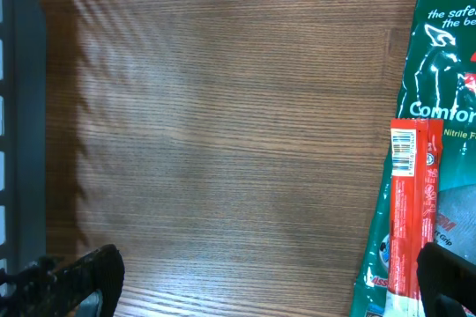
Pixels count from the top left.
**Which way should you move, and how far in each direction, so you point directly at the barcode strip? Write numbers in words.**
ninety millimetres to the right, then one millimetre up

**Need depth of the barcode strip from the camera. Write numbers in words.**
one hundred ninety-three millimetres

